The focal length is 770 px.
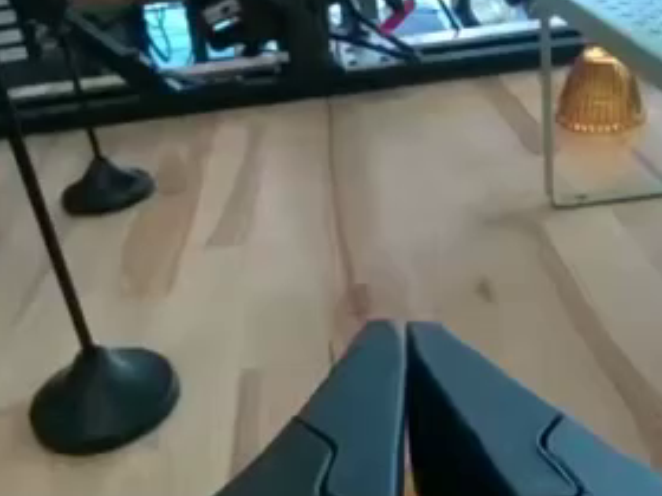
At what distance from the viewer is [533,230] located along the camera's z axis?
1.500 ft

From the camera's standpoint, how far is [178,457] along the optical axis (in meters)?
0.327

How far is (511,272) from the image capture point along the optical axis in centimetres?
41.8

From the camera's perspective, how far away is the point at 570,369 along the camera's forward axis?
1.126 ft

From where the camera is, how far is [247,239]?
0.492 meters

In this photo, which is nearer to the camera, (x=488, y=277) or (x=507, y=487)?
(x=507, y=487)

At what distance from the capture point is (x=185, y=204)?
1.816ft

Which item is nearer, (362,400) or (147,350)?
(362,400)

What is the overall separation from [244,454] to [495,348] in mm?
126

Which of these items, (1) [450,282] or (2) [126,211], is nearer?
(1) [450,282]

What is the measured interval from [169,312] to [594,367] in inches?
8.82

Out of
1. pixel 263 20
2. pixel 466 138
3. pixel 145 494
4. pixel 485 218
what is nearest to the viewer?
pixel 145 494

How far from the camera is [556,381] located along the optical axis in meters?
0.336

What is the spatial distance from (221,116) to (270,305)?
0.346 meters

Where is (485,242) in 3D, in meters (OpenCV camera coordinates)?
(0.091, -0.004, 0.450)

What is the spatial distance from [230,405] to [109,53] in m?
0.449

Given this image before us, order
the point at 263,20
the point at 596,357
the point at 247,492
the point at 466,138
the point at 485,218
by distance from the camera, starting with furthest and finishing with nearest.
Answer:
the point at 466,138 → the point at 263,20 → the point at 485,218 → the point at 596,357 → the point at 247,492

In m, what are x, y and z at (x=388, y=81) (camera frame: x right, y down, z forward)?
(0.056, -0.160, 0.733)

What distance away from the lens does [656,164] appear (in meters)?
0.513

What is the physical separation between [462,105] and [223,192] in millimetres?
232

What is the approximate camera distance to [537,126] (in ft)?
1.975

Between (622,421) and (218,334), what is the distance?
0.661 ft

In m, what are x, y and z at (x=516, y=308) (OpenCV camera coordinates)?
(0.094, 0.030, 0.389)
